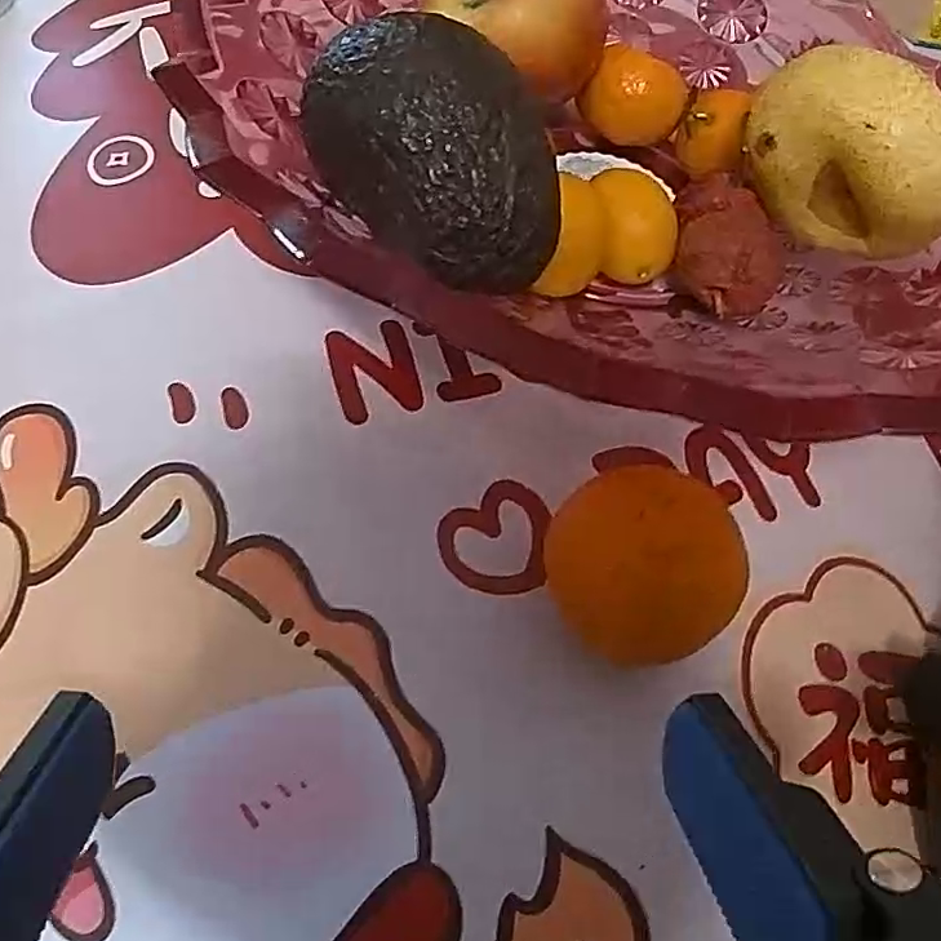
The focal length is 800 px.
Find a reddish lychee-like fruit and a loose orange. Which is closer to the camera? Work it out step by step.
Reddish lychee-like fruit: pixel (729, 252), depth: about 20.1 cm
Loose orange: pixel (646, 564), depth: about 15.1 cm
Comparison: 15.1 < 20.1
Answer: loose orange
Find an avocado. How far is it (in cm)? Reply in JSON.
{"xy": [430, 155], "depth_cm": 16.0}
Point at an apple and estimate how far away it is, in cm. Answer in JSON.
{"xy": [520, 0], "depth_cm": 20.6}
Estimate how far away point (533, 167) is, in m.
0.17
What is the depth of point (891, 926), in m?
0.06
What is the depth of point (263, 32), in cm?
21.5
